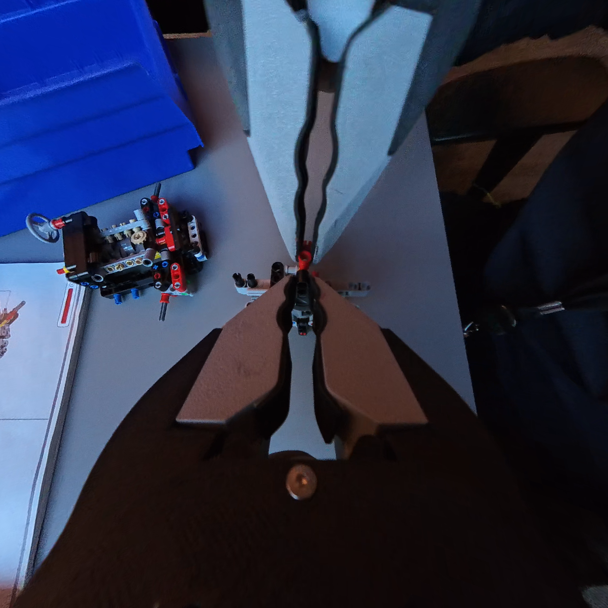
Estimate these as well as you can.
Q: camera to point (300,187) distance pls
Measure in inches. Round it.
A: 5 inches.
Q: Determine whether point (454,487) is located at a distance greater than 3.5 inches from the camera.
A: No.
Q: Which is farther away in this picture, point (3,76) or point (576,19)?
A: Point (3,76).
Q: Tell me how far it is between point (576,19) and point (454,487). Measure in inches. Round it.
A: 14 inches.
